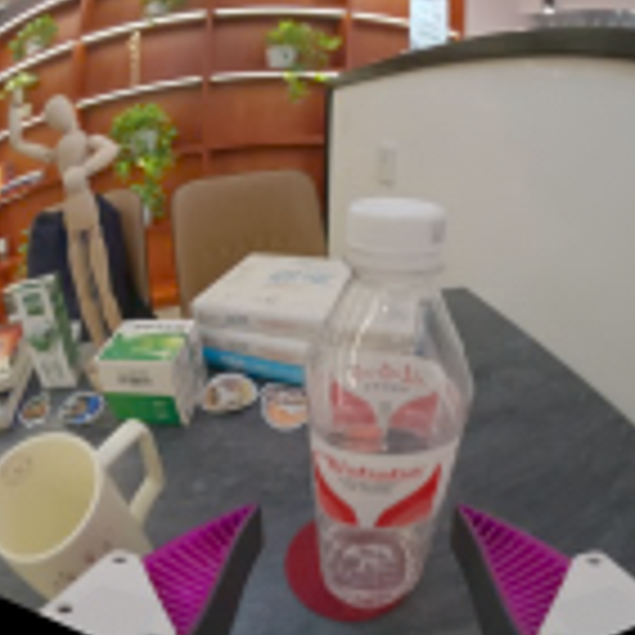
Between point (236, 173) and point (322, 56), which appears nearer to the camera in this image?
point (322, 56)

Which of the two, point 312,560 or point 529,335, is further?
point 529,335

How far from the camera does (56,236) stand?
868 mm

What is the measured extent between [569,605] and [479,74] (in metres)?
0.650

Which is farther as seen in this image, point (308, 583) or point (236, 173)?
point (236, 173)

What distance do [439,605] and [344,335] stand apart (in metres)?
0.199

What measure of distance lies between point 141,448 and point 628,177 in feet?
1.587

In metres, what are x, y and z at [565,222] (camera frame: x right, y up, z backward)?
(0.292, 0.122, -0.396)

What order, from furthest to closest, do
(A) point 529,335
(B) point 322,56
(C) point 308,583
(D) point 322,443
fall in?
1. (B) point 322,56
2. (A) point 529,335
3. (C) point 308,583
4. (D) point 322,443

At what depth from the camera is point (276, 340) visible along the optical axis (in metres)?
0.389

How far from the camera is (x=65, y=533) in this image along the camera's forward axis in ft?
0.631

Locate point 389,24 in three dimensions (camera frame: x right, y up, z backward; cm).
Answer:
(40.7, 194.4, -200.3)

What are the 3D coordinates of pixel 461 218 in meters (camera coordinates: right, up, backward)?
(0.235, 0.170, -0.612)

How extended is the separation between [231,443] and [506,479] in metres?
0.241

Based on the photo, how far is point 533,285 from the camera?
46.8 cm

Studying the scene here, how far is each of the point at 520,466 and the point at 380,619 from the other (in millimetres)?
181

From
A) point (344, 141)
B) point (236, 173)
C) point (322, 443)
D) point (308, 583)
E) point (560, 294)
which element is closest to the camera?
point (322, 443)

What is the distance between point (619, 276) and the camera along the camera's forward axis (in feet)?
1.070

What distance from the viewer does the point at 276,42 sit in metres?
1.807

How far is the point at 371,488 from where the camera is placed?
13.2cm

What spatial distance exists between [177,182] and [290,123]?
76.7 cm

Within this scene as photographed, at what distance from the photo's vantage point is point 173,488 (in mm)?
286

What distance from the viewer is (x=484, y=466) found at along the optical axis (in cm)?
29.4
